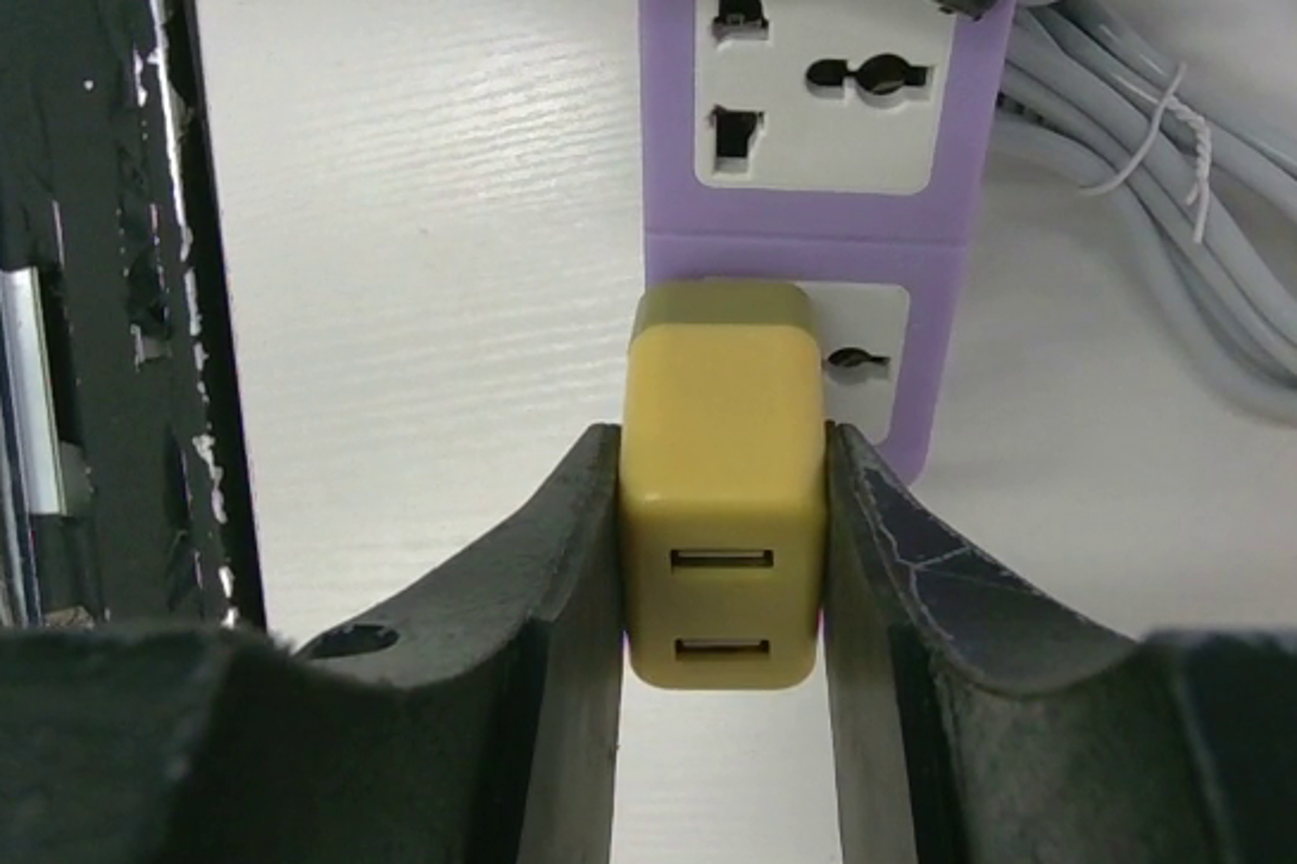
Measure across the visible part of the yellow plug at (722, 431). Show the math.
Actual size ≈ 5.5 cm
Endpoints: (722, 282), (722, 689)
Size in the image = 689 − 282 = 407 px
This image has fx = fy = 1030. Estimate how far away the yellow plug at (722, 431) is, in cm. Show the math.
Depth = focal length × actual size ÷ size in the image = 1030 × 5.5 ÷ 407 = 13.9 cm
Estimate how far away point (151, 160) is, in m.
0.284
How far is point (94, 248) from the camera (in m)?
0.286
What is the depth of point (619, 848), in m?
0.265
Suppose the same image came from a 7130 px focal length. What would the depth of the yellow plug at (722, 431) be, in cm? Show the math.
Depth = focal length × actual size ÷ size in the image = 7130 × 5.5 ÷ 407 = 96.4 cm
